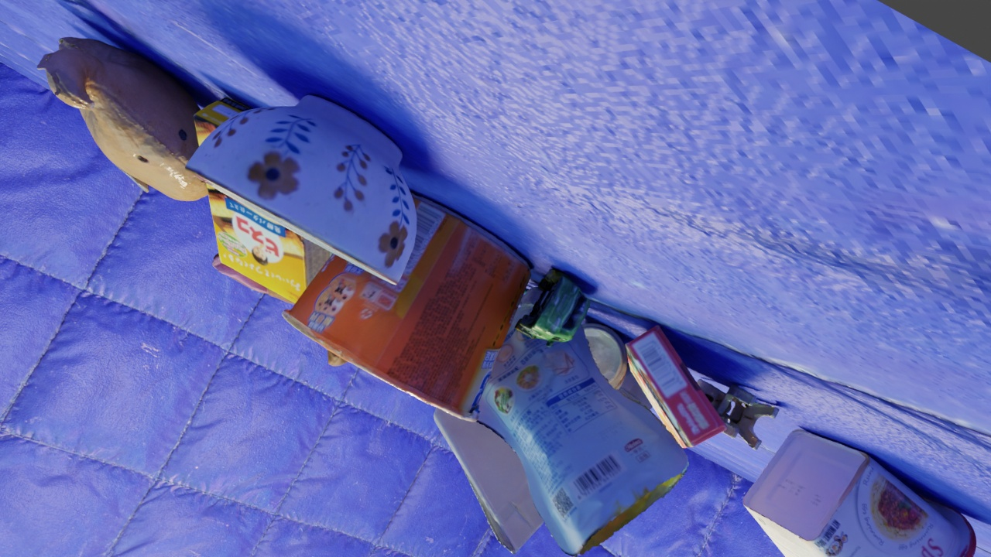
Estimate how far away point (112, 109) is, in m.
0.482
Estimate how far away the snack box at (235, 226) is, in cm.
50.4
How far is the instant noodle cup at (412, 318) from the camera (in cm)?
49.0
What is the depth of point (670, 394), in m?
0.488
